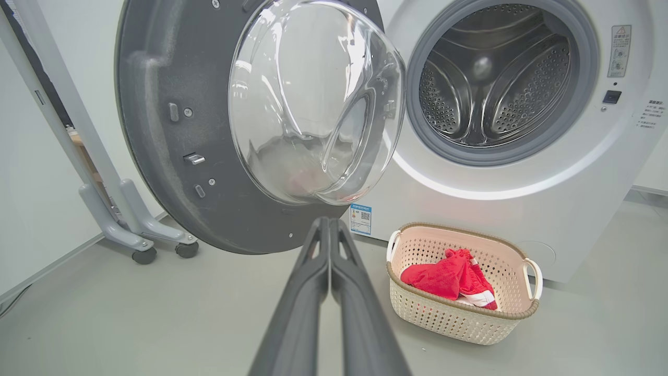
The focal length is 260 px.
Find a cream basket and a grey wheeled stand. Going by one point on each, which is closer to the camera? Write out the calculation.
Cream basket: pixel (478, 325), depth: about 44.4 cm
Grey wheeled stand: pixel (144, 226), depth: about 77.5 cm
Comparison: 44.4 < 77.5
Answer: cream basket
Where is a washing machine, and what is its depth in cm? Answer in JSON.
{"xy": [486, 98], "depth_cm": 74.1}
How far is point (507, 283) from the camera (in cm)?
56.4
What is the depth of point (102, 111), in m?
0.577
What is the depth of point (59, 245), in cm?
68.0
